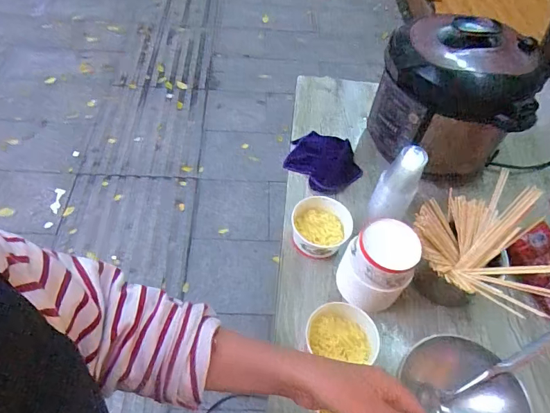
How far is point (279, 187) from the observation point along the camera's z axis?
1886 mm

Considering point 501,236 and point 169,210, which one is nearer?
point 501,236

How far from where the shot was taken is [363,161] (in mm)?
994

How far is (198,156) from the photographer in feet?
6.57

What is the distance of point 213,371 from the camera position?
38.1 centimetres

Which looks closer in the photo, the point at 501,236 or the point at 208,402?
the point at 501,236

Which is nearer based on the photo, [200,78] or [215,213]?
[215,213]

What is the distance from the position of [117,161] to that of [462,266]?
168.4 centimetres

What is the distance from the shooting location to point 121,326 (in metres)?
0.37

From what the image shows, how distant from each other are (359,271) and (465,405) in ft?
0.75

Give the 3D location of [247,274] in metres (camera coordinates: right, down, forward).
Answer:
(-0.107, 0.262, 1.627)

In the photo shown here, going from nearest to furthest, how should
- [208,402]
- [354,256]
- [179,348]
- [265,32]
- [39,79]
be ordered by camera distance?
1. [179,348]
2. [354,256]
3. [208,402]
4. [39,79]
5. [265,32]

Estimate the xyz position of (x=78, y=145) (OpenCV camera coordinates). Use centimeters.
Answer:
(-95.2, -29.5, 201.9)

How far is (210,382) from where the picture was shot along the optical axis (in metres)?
0.39

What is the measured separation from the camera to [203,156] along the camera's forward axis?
6.491 feet

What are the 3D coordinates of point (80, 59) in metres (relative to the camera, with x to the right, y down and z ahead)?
(-1.161, -0.881, 2.477)

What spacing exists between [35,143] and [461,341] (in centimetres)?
206.9

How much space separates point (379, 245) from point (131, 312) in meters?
0.39

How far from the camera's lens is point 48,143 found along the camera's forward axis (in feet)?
6.63

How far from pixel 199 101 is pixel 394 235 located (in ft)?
5.98

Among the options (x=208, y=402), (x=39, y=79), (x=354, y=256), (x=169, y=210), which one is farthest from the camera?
(x=39, y=79)

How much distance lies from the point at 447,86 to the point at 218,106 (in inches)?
63.20

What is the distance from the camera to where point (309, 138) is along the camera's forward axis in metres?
0.97
